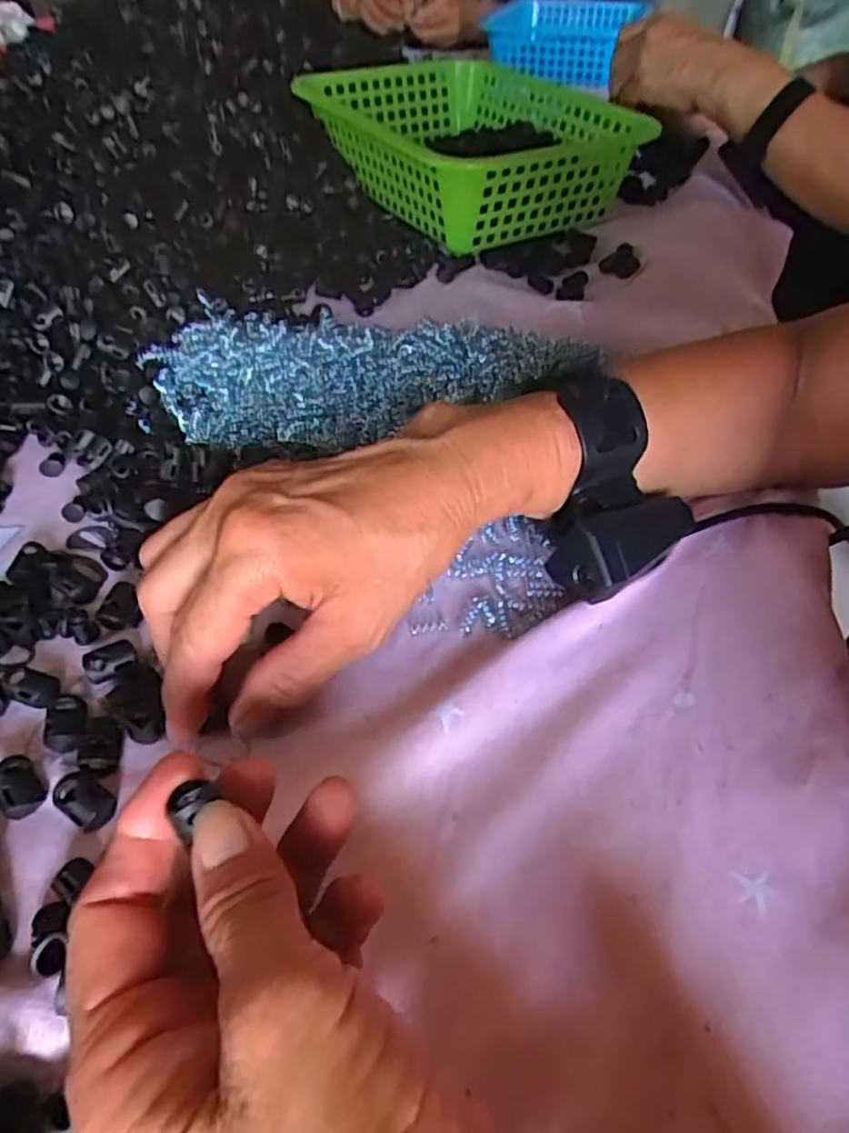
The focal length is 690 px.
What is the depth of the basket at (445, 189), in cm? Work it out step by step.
Endpoints: (291, 85), (620, 187)
Actual span: about 32.0 cm
Span in pixels = sqrt((620 - 291)^2 + (187 - 85)^2) = 344 px
Distance from the camera = focal length * actual span / span in pixels = 690 * 32.0 / 344 = 64.2 cm
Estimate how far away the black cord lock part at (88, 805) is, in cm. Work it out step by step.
Endpoints: (61, 778), (108, 823)
Actual span: about 2.3 cm
Span in pixels = sqrt((108 - 61)^2 + (823 - 778)^2) = 65 px
Distance from the camera = focal length * actual span / span in pixels = 690 * 2.3 / 65 = 24.4 cm
